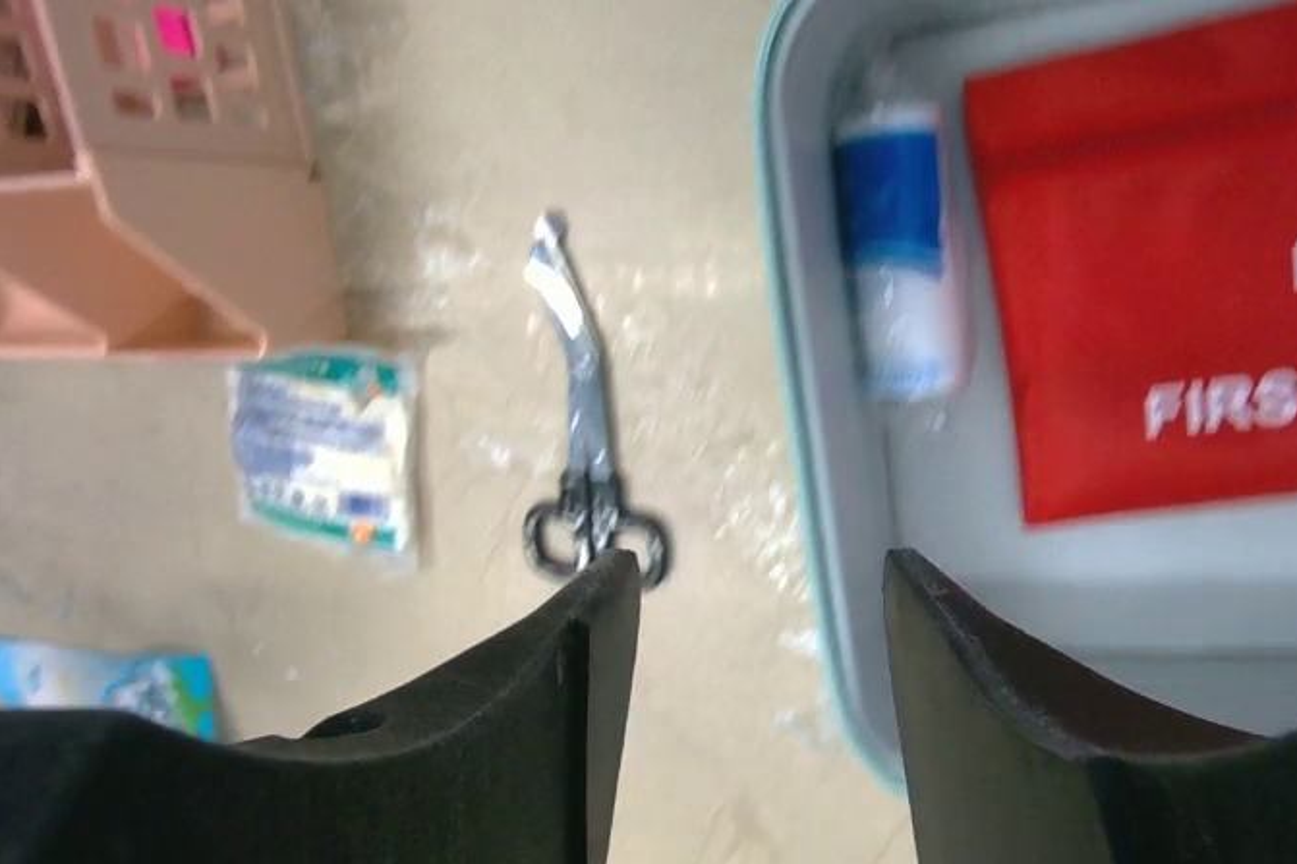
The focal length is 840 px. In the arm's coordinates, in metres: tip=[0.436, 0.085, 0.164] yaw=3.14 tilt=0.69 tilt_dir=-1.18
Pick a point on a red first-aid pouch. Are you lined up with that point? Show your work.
Red first-aid pouch: pixel (1274, 182)
Where the gripper would land if lowered straight down: (866, 447)
Gap right in the picture ≈ 0.099 m
Gap up in the picture ≈ 0.070 m
Picture right, in the arm's axes = (cos(yaw), sin(yaw)) = (cos(3.14), sin(3.14)) = (-1.000, 0.002)
Picture up, in the arm's axes = (-sin(yaw), cos(yaw)) = (-0.002, -1.000)
Move = gap right · picture right + gap up · picture up = 0.099 · (-1.000, 0.002) + 0.070 · (-0.002, -1.000) = (-0.099, -0.070) m
Goal = tip + move = (0.436, 0.085) + (-0.099, -0.070) = (0.337, 0.015) m
Length of the move = √((-0.099)² + (-0.070)²) = 0.121 m
Lined up (within 0.02 m)? 0.121 ≥ 0.02, so no
